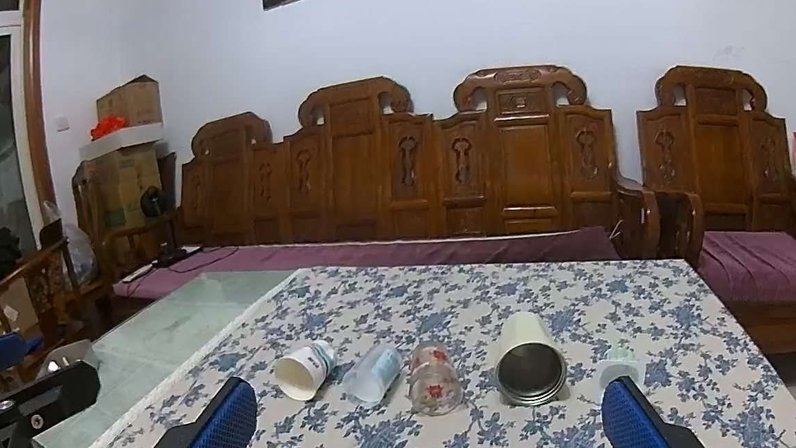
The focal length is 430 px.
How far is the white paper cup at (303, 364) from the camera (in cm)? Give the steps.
Physical size ≈ 6.4 cm
Edge pixels: (295, 349), (318, 389)
Size in the image = √((318 − 295)² + (389 − 349)²) = 46 px
Depth = focal length × physical size ÷ size in the image = 430 × 6.4 ÷ 46 = 59.8 cm
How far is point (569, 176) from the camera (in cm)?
152.6
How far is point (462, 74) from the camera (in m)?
1.580
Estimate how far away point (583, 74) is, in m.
1.462
